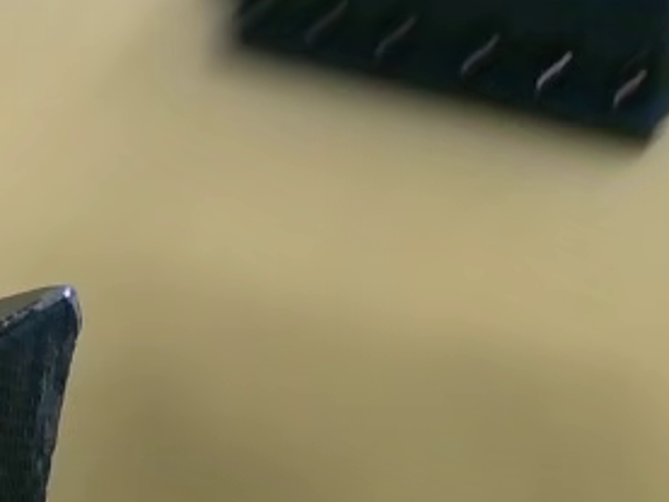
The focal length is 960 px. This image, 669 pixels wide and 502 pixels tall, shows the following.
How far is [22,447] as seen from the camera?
3.35 inches

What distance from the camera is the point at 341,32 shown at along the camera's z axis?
0.664 ft

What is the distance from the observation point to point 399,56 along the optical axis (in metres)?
0.201

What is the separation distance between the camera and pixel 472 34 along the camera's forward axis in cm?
19.5

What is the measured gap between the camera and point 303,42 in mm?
205

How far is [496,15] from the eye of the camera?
7.55 inches

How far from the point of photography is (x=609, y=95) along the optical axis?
19.2cm

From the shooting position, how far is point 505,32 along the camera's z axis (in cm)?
19.3
